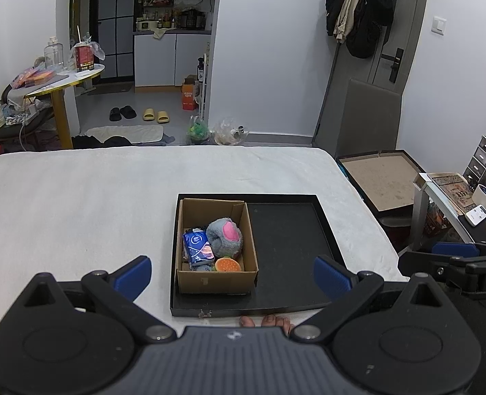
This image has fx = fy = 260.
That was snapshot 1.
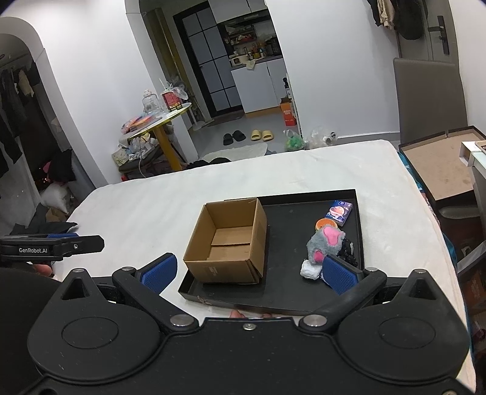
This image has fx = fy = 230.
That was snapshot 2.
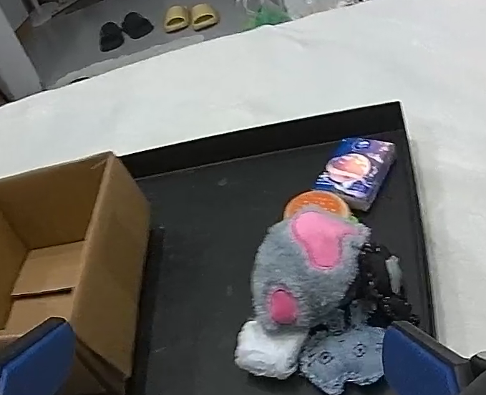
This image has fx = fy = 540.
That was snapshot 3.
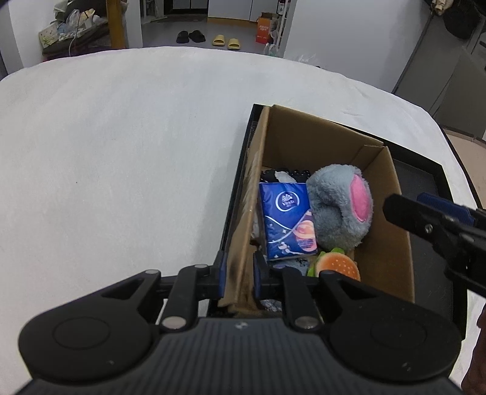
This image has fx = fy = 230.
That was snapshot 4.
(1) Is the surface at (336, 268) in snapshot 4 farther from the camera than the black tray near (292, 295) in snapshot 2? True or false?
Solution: false
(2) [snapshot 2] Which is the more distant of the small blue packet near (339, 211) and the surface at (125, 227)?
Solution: surface at (125, 227)
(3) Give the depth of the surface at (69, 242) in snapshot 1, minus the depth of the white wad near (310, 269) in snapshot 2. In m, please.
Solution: 0.092
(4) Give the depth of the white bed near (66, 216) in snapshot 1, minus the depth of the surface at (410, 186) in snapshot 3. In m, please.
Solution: 0.141
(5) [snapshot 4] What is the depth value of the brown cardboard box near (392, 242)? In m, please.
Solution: 0.167
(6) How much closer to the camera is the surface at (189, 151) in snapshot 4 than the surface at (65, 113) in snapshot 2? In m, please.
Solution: 0.924
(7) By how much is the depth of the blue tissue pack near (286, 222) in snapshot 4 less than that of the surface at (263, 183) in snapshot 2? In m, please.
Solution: 0.554
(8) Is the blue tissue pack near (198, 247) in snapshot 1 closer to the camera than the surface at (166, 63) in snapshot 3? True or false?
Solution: true
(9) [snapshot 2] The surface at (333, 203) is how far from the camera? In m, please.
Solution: 0.549
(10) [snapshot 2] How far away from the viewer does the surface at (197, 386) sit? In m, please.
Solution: 0.036
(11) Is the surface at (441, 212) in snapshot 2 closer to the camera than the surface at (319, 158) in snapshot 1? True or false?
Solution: true
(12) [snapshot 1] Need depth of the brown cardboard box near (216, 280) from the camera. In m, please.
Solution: 0.422
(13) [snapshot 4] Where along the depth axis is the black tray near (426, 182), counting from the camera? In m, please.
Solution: 0.309
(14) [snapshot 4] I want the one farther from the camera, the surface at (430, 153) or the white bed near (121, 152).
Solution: surface at (430, 153)
